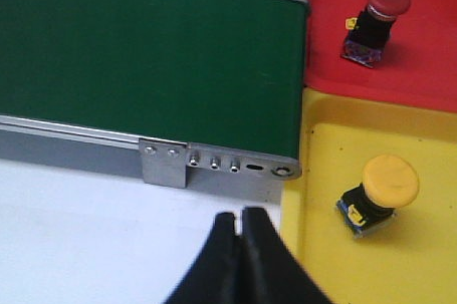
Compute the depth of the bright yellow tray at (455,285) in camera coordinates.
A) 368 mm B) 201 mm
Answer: A)
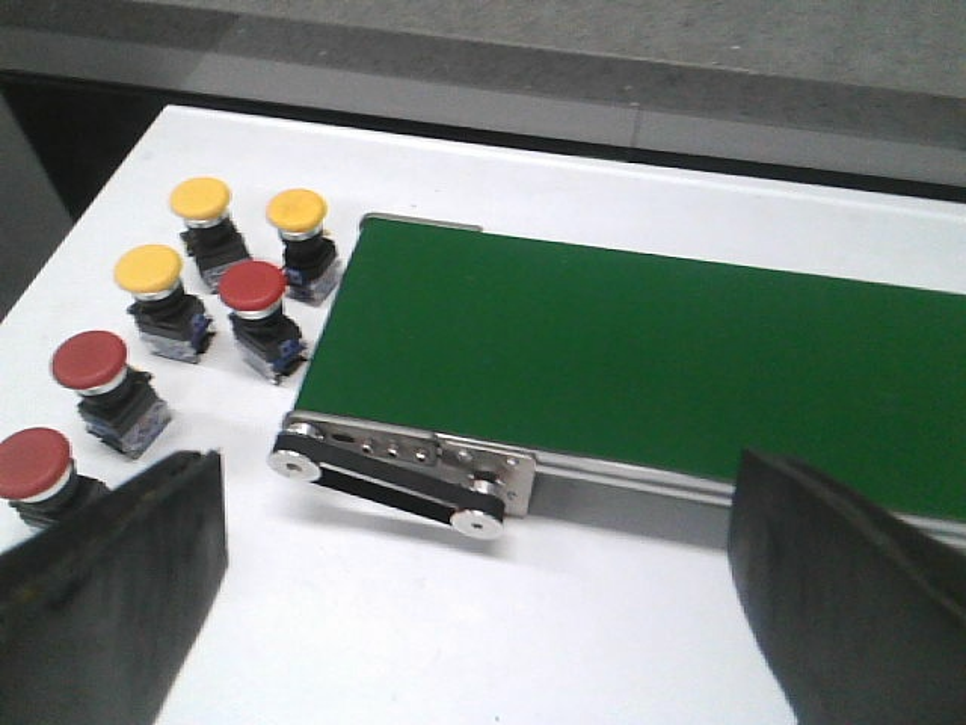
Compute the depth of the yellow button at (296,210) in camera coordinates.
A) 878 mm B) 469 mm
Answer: B)
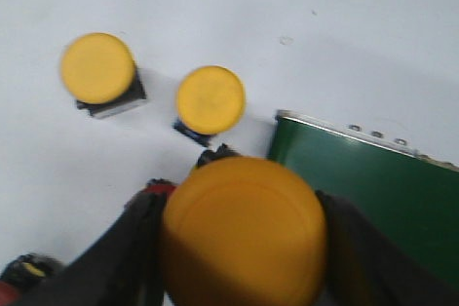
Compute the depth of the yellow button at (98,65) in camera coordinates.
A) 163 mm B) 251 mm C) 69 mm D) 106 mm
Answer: B)
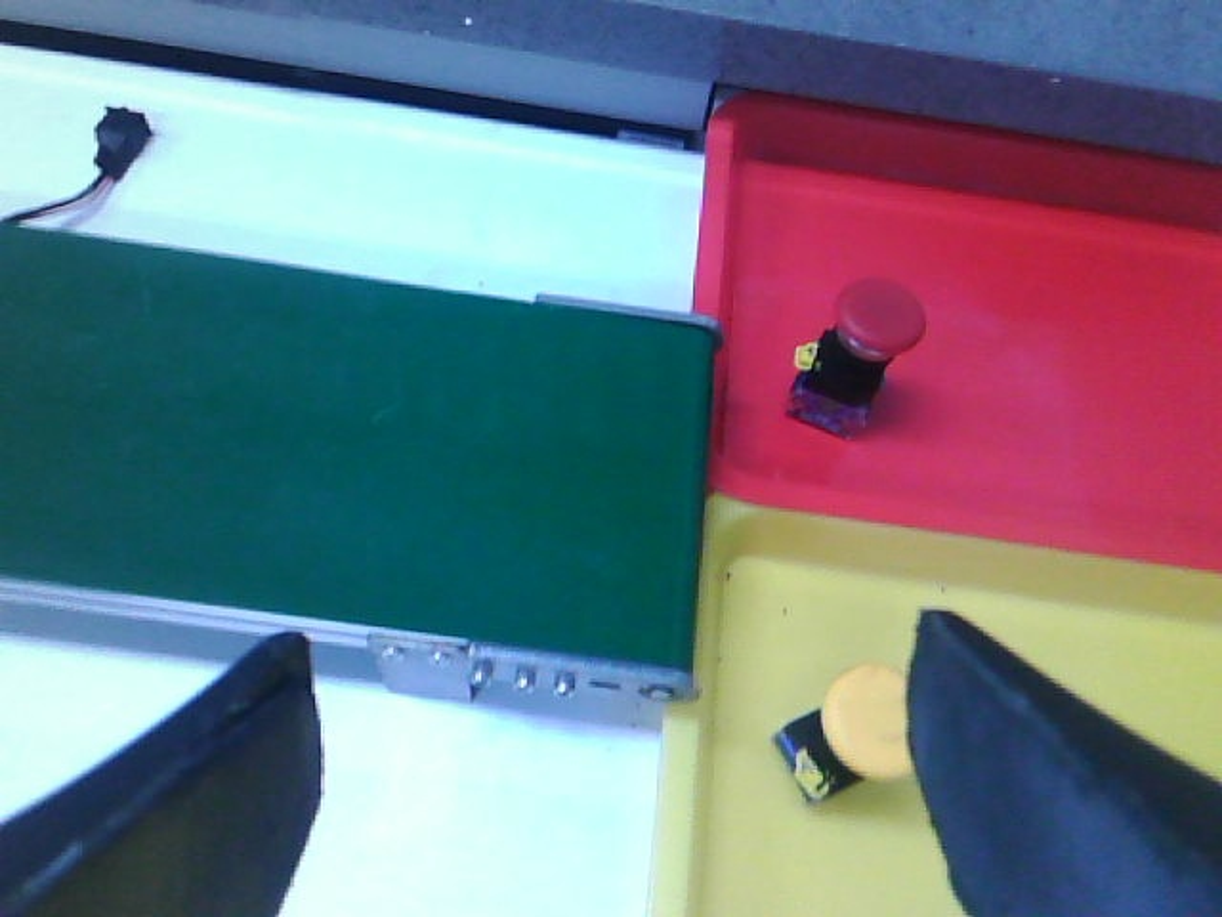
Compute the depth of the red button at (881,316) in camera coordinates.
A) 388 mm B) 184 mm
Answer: A)
